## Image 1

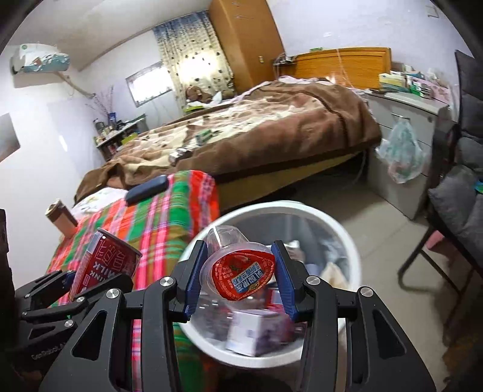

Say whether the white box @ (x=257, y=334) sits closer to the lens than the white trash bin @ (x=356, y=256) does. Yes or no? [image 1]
yes
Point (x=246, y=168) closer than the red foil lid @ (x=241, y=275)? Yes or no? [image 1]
no
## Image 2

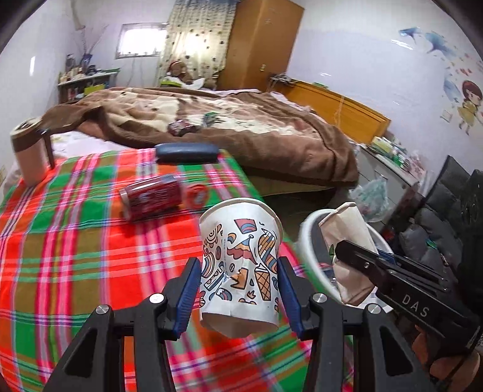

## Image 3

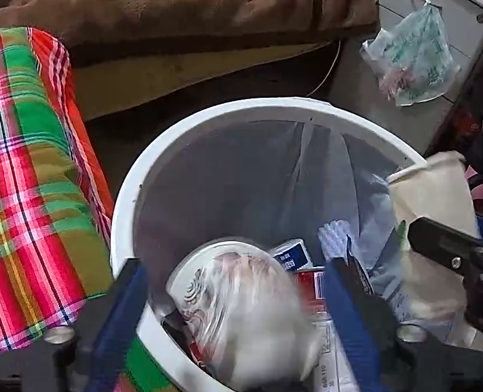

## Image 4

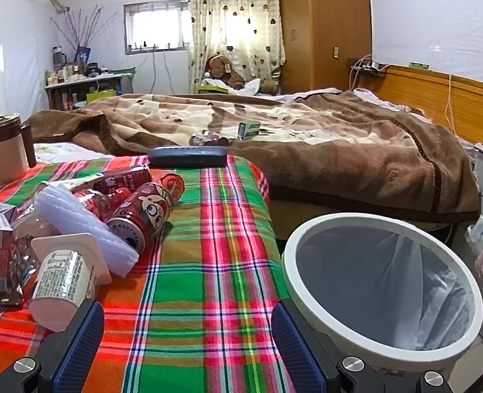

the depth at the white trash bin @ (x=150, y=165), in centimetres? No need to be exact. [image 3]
~21 cm
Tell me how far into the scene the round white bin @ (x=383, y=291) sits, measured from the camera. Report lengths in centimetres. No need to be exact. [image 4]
~37 cm
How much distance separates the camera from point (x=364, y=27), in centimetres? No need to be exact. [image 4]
~199 cm
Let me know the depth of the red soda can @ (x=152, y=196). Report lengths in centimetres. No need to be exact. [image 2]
~23 cm
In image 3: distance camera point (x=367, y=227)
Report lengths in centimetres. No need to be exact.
~31 cm
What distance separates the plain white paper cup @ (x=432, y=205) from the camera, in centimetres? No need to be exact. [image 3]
~17 cm
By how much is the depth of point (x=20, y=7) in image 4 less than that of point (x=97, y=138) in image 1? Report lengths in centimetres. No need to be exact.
43 cm
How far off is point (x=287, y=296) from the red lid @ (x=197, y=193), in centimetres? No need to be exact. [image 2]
~22 cm
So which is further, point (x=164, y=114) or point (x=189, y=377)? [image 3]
point (x=164, y=114)
